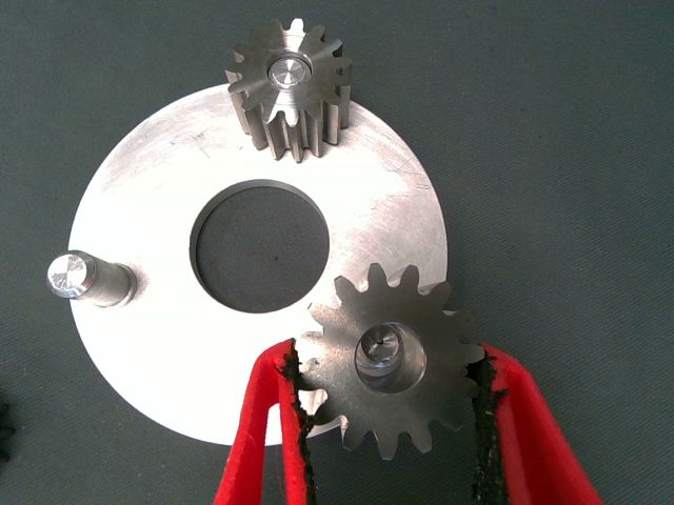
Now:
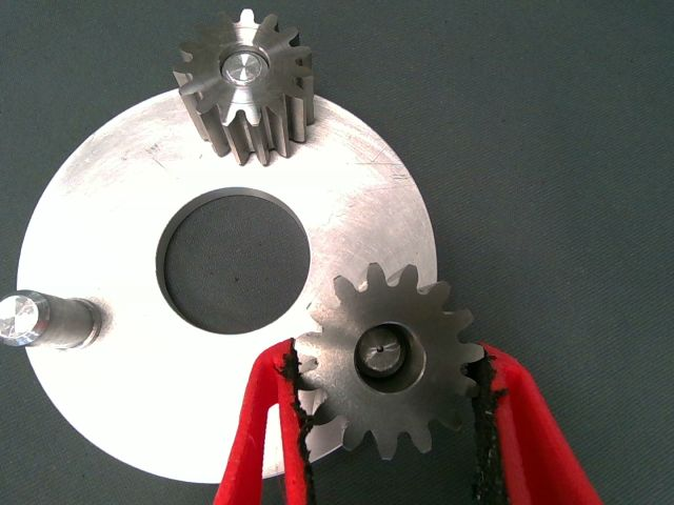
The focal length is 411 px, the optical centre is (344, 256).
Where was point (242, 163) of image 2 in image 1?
[277, 158]
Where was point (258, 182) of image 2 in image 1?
[289, 177]
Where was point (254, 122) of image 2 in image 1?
[292, 123]
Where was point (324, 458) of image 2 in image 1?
hidden
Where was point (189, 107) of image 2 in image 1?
[235, 104]
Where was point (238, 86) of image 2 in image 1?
[282, 89]
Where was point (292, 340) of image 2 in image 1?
on the gripper
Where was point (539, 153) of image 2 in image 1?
[552, 146]
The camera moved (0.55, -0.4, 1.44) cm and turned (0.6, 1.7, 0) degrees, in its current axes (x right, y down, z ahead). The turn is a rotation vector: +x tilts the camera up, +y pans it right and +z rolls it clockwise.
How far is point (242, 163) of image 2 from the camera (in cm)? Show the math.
Same point in image 1: (277, 158)
Lens distortion: small
With the camera's turn undone = (277, 158) rotated by (-0.6, -1.7, 0) degrees = (265, 162)
Parallax in x = 265 − 242 = 23 px
Pixels from centre = 265 − 344 = -79 px
Depth = (focal length × move right − pixels from centre × move ahead) ÷ parallax = (411 × 0.55 − (-79) × 1.44) ÷ 23 = (226.05 − (-113.76)) ÷ 23 = 339.81 ÷ 23 = 14.8 cm
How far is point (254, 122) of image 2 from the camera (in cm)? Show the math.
Same point in image 1: (292, 123)
Lens distortion: small
With the camera's turn undone = (292, 123) rotated by (-0.6, -1.7, 0) degrees = (280, 127)
Parallax in x = 280 − 254 = 26 px
Pixels from centre = 280 − 344 = -64 px
Depth = (focal length × move right − pixels from centre × move ahead) ÷ parallax = (411 × 0.55 − (-64) × 1.44) ÷ 26 = (226.05 − (-92.16)) ÷ 26 = 318.21 ÷ 26 = 12.2 cm
